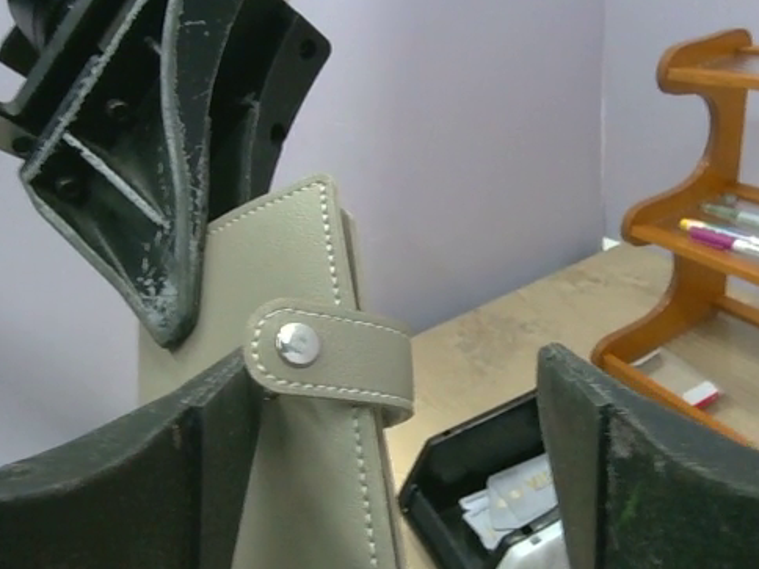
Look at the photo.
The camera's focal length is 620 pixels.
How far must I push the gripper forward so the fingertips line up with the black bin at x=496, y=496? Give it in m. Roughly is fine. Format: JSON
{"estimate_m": 0.11}
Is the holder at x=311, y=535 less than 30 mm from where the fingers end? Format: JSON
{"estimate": false}
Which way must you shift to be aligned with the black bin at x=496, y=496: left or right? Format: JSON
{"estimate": "right"}
